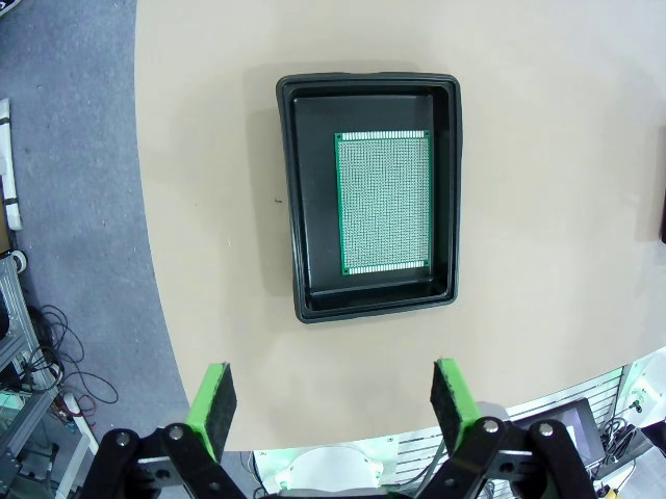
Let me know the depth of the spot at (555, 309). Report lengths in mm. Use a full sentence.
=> Measured from the camera, the spot at (555, 309) is 376 millimeters away.
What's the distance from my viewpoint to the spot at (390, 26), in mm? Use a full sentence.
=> The camera sees the spot at (390, 26) at a depth of 262 millimeters.
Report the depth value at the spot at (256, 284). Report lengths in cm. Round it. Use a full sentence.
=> The spot at (256, 284) has a depth from the camera of 31 centimeters.
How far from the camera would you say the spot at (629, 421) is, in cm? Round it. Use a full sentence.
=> The spot at (629, 421) has a depth from the camera of 66 centimeters.
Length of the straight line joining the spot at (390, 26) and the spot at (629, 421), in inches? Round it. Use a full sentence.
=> The spot at (390, 26) and the spot at (629, 421) sit about 40 inches from each other.
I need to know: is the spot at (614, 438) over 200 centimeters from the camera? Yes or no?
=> no
